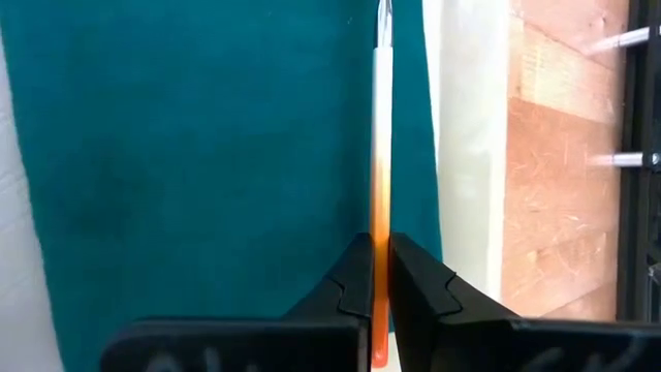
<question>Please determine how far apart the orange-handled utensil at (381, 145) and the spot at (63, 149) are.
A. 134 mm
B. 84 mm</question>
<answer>B. 84 mm</answer>
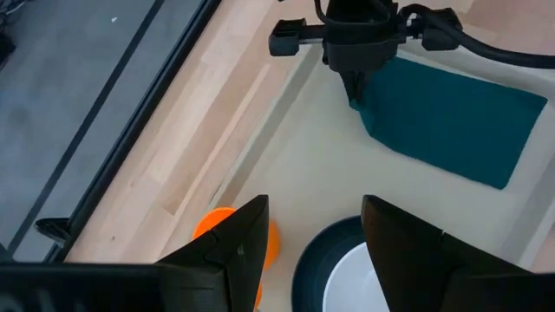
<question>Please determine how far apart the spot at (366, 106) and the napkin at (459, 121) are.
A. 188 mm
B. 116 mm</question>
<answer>B. 116 mm</answer>
